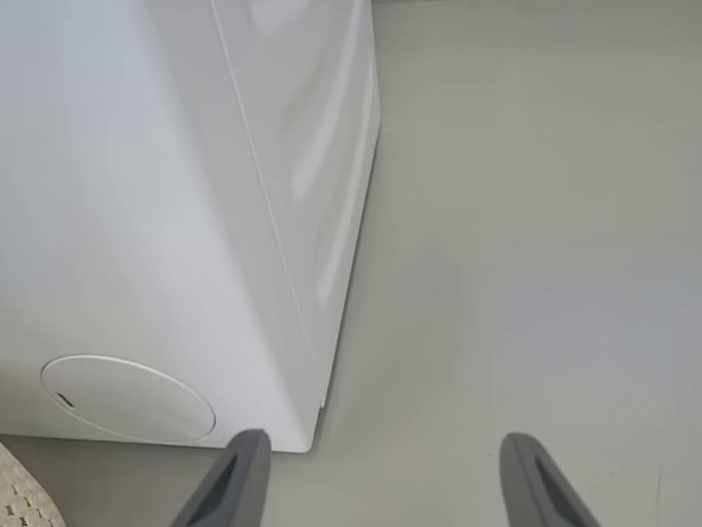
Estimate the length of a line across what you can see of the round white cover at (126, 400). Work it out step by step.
Real span ≈ 10.4 cm
Edge pixels: (41, 380), (216, 422)
Span in pixels = √((216 − 41)² + (422 − 380)²) = 180 px
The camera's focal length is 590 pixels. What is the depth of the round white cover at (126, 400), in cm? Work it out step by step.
Distance from the camera = focal length × real span / span in pixels = 590 × 10.4 / 180 = 34.1 cm
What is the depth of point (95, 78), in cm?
17.8
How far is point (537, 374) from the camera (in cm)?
42.4
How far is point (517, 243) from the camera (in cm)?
50.9
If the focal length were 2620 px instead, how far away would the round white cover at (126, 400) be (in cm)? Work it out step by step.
Distance from the camera = focal length × real span / span in pixels = 2620 × 10.4 / 180 = 151.4 cm
